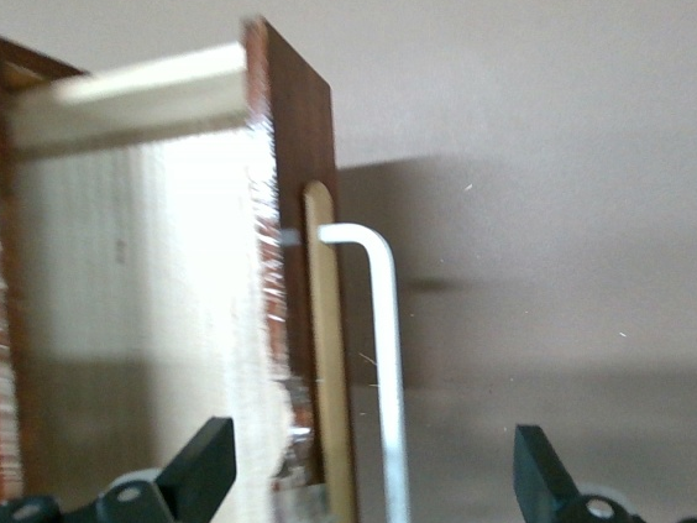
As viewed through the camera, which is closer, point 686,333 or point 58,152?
point 58,152

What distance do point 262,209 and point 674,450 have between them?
0.301m

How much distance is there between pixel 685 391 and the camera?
29.2 centimetres

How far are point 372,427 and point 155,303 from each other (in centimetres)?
19.1

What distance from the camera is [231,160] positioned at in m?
0.260

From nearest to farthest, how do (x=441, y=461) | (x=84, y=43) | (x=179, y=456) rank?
1. (x=179, y=456)
2. (x=441, y=461)
3. (x=84, y=43)

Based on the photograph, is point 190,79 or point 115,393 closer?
point 190,79

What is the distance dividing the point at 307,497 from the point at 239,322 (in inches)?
4.11

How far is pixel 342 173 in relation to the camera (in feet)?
1.221

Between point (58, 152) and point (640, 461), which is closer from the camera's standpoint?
point (58, 152)

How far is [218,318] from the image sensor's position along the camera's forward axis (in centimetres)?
26.4

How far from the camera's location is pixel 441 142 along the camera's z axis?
34.5 cm

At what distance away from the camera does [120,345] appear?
264mm

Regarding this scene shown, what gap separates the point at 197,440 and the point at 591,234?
0.277 m

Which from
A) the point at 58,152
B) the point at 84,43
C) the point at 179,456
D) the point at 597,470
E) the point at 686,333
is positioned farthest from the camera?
the point at 84,43

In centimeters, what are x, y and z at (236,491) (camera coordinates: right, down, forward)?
(-6.1, 12.7, 26.2)

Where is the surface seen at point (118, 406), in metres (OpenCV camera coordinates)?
(-0.124, 0.078, 0.261)

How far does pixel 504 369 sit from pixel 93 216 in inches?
10.84

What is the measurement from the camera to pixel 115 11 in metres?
0.452

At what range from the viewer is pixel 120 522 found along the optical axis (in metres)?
0.096

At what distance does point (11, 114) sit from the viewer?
0.722ft

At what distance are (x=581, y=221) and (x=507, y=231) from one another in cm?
4.8

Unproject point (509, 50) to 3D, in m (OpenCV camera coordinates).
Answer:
(0.111, -0.146, 0.328)
